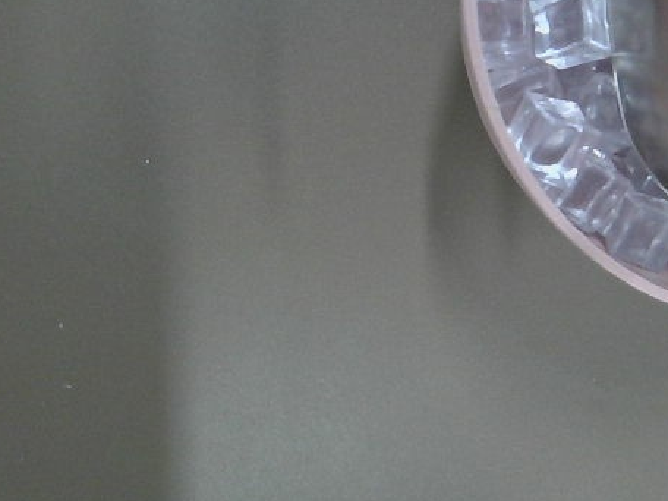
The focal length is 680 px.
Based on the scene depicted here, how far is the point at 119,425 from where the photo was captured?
0.29 metres

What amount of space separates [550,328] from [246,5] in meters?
0.19

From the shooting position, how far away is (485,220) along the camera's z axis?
0.29 meters

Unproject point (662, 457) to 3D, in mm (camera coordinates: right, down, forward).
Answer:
(149, 94, 300)

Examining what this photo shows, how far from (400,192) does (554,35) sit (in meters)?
0.09

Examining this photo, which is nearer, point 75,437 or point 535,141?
point 535,141

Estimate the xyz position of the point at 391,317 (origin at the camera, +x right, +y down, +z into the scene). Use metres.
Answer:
(0.025, 0.028, 0.290)

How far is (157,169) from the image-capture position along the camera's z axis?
28.1 cm

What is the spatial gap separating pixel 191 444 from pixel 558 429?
0.16 m

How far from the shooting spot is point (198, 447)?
0.29 metres

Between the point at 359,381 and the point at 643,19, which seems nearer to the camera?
the point at 643,19

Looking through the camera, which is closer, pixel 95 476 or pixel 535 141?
pixel 535 141

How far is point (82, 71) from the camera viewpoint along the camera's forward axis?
0.906ft

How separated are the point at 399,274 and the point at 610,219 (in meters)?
0.10

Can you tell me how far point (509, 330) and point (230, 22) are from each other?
17.4cm

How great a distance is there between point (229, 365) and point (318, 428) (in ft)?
0.15

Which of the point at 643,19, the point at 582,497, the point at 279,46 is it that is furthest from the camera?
the point at 582,497

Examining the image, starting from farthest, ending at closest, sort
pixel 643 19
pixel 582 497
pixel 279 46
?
pixel 582 497 → pixel 279 46 → pixel 643 19

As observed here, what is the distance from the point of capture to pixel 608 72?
0.22 m

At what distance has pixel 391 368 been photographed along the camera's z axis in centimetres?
29.2

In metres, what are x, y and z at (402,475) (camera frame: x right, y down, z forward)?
(0.030, 0.098, 0.298)

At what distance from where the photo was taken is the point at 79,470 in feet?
0.96

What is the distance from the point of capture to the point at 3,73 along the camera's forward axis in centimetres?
27.6
